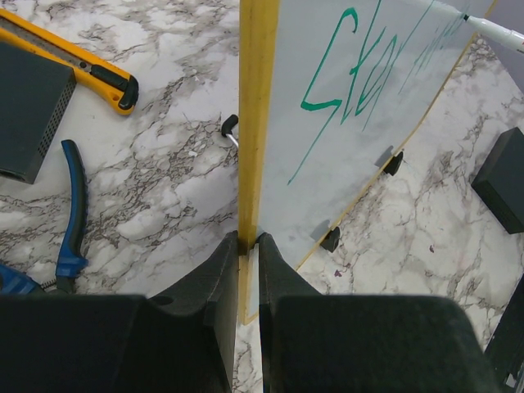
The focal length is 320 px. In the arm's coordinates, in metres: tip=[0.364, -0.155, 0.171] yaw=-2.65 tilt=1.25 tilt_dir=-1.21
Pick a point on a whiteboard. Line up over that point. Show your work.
Whiteboard: pixel (363, 67)
Where the gripper would land: (250, 241)
Error right in the image ~ 0.018 m
Error up in the image ~ 0.051 m
Image right, in the arm's axes = (cos(yaw), sin(yaw)) = (cos(-2.65), sin(-2.65)) = (-0.882, -0.472)
Image up, in the arm's axes = (-sin(yaw), cos(yaw)) = (0.472, -0.882)
Move = error right * image right + error up * image up = 0.018 * (-0.882, -0.472) + 0.051 * (0.472, -0.882) = (0.008, -0.053) m
Goal = tip + move = (0.364, -0.155) + (0.008, -0.053) = (0.372, -0.208) m
Length of the move = sqrt(0.008**2 + (-0.053)**2) = 0.054 m
Lined up already (within 0.02 m)? 0.054 >= 0.02, so no
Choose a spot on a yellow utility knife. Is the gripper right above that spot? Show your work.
Yellow utility knife: pixel (117, 86)
Where the gripper would land: (250, 241)
Error right in the image ~ -0.082 m
Error up in the image ~ 0.158 m
Image right, in the arm's axes = (cos(yaw), sin(yaw)) = (cos(-2.65), sin(-2.65)) = (-0.882, -0.472)
Image up, in the arm's axes = (-sin(yaw), cos(yaw)) = (0.472, -0.882)
Move = error right * image right + error up * image up = -0.082 * (-0.882, -0.472) + 0.158 * (0.472, -0.882) = (0.147, -0.101) m
Goal = tip + move = (0.364, -0.155) + (0.147, -0.101) = (0.511, -0.256) m
Length of the move = sqrt(0.147**2 + (-0.101)**2) = 0.178 m
Lined up (within 0.02 m)? 0.178 >= 0.02, so no
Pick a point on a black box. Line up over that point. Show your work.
Black box: pixel (37, 85)
Where the gripper would land: (250, 241)
Error right in the image ~ -0.139 m
Error up in the image ~ 0.138 m
Image right, in the arm's axes = (cos(yaw), sin(yaw)) = (cos(-2.65), sin(-2.65)) = (-0.882, -0.472)
Image up, in the arm's axes = (-sin(yaw), cos(yaw)) = (0.472, -0.882)
Move = error right * image right + error up * image up = -0.139 * (-0.882, -0.472) + 0.138 * (0.472, -0.882) = (0.188, -0.056) m
Goal = tip + move = (0.364, -0.155) + (0.188, -0.056) = (0.552, -0.211) m
Length of the move = sqrt(0.188**2 + (-0.056)**2) = 0.196 m
Lined up already (within 0.02 m)? 0.196 >= 0.02, so no
